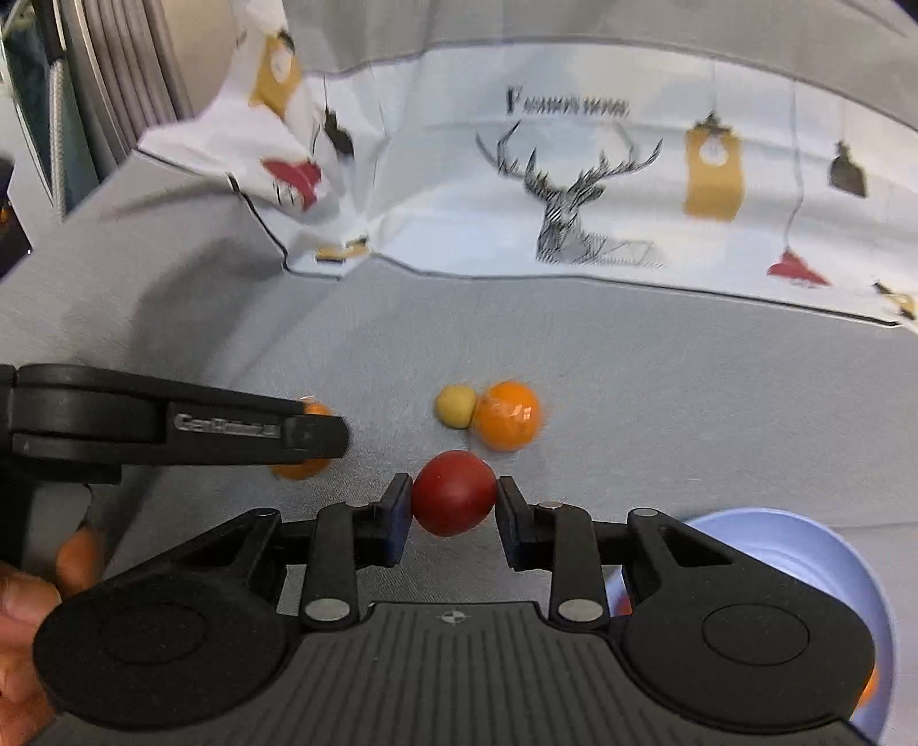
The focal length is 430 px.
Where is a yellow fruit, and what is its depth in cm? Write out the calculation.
Location: (455, 406)
Edge pixels: (448, 427), (460, 384)
Size in the image = √((460 − 448)² + (427 − 384)²) = 45 px
Physical size ≈ 2.7 cm
Depth = focal length × physical size / size in the image = 430 × 2.7 / 45 = 25.8 cm
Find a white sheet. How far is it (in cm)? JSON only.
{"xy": [574, 173], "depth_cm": 38.4}
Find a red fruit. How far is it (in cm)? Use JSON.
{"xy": [454, 492], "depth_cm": 13.2}
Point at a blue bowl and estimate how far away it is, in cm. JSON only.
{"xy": [804, 551], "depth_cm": 15.9}
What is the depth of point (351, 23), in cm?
33.9
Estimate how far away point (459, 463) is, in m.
0.139
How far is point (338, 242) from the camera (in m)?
0.439
